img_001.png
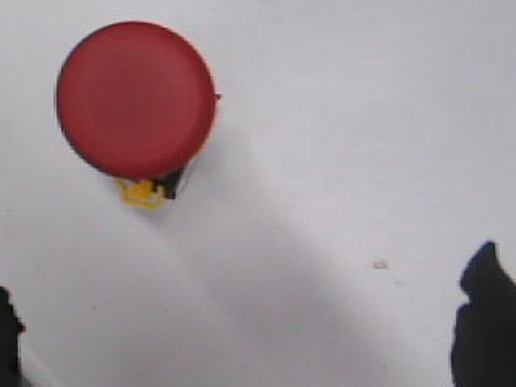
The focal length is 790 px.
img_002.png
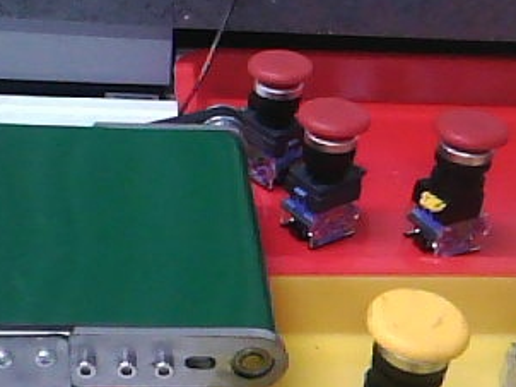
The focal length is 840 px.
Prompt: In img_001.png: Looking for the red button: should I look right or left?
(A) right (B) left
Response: (B)

